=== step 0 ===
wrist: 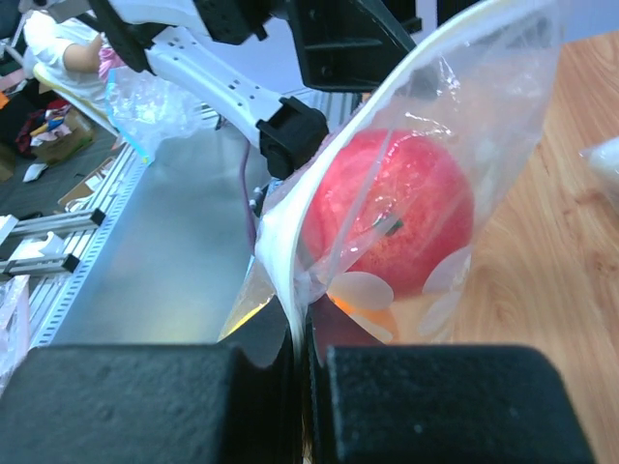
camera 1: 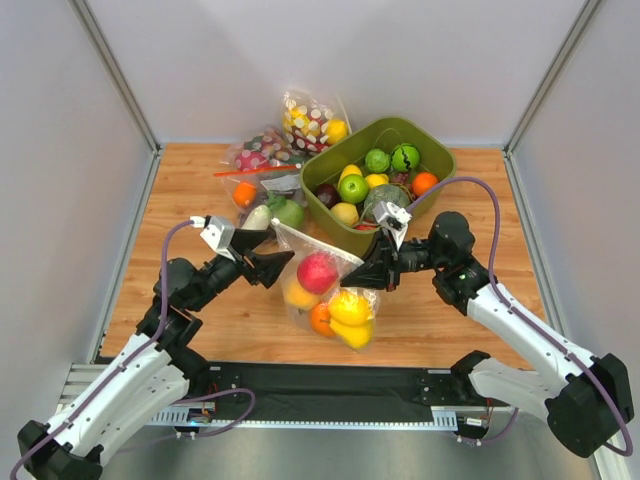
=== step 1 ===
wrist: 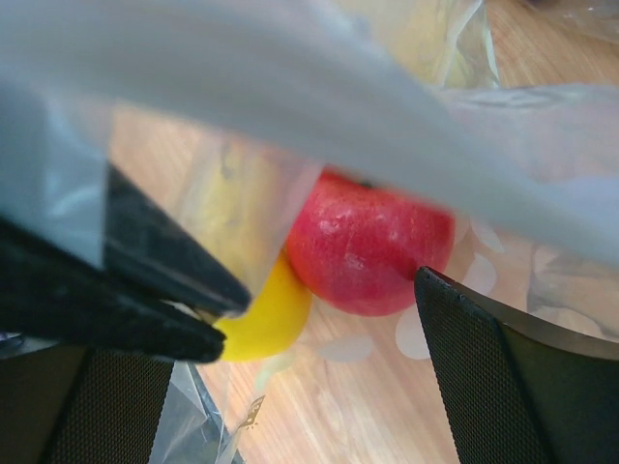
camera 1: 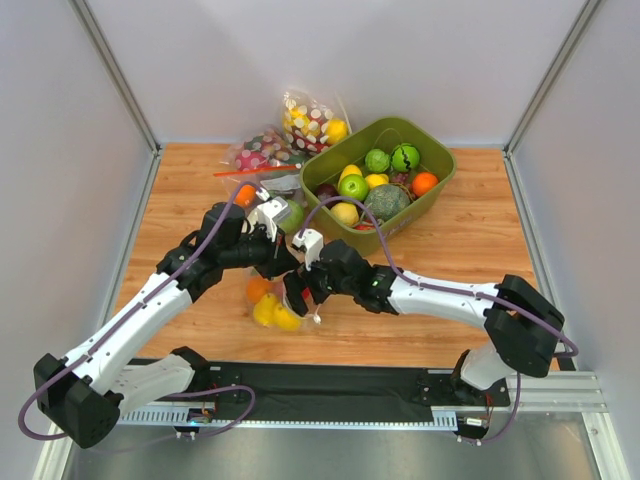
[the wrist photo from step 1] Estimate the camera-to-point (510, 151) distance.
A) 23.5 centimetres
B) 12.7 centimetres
A
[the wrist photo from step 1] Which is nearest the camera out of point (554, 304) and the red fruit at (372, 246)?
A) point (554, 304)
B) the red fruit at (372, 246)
B
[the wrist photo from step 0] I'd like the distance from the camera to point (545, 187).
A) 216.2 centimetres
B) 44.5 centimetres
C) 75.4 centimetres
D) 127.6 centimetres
B
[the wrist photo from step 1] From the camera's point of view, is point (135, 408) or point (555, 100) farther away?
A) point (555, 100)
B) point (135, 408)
A
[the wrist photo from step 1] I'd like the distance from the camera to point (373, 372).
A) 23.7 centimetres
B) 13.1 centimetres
A
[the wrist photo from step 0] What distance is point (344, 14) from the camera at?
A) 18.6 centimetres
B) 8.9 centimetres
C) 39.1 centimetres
A
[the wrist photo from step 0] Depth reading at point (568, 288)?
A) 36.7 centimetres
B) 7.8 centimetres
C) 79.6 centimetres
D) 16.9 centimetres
A
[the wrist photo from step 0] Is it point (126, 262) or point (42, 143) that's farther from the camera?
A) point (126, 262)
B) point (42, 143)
B
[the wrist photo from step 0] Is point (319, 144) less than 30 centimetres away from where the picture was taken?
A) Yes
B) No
B
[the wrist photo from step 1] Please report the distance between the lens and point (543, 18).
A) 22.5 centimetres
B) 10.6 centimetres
A
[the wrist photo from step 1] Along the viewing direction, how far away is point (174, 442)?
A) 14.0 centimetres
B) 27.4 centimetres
B
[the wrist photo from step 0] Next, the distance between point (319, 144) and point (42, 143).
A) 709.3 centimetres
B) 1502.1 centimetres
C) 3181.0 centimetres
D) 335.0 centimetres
D
